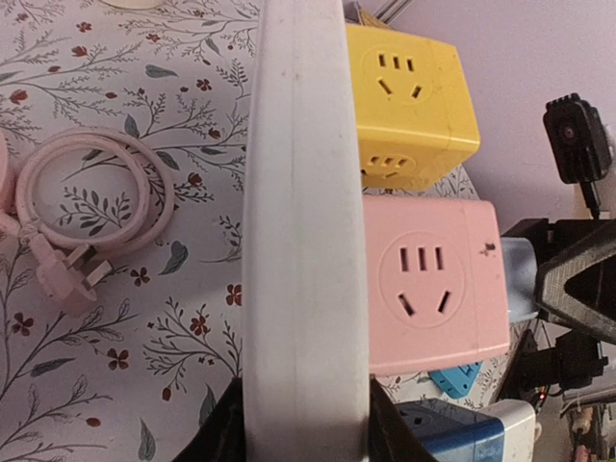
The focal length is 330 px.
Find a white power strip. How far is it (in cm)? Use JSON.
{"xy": [304, 321], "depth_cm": 7.2}
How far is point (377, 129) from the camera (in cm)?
11.1
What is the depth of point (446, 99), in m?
0.118
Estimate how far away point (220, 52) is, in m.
0.320
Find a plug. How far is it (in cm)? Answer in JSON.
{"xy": [63, 279], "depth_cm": 13.3}
